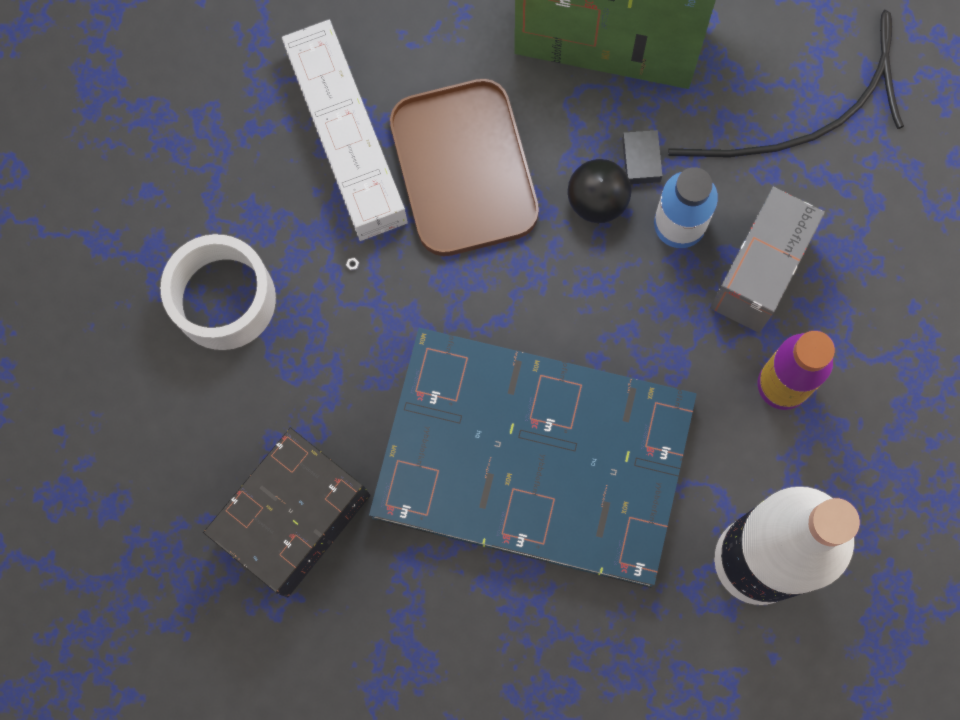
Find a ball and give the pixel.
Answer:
(599,191)

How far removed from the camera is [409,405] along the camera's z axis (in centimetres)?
124.7

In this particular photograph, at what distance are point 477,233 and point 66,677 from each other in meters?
0.525

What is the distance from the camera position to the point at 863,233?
130.1 centimetres

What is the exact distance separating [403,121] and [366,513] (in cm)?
36.2

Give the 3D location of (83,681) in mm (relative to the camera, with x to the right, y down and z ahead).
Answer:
(-337, 273, 1227)

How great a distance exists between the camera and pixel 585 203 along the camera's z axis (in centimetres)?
126.4

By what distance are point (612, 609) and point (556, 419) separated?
16.9cm

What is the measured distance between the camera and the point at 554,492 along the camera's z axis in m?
1.228

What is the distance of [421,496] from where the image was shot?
4.035 feet

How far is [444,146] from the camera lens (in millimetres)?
1324

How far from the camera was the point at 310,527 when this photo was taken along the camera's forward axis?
1186mm

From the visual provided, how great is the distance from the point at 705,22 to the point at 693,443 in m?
0.359

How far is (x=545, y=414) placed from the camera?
48.95 inches

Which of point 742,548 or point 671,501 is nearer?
point 742,548

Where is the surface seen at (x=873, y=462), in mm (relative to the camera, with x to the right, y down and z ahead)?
(342, 89, 1255)

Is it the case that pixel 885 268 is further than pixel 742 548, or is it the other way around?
pixel 885 268

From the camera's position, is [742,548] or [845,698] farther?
[845,698]
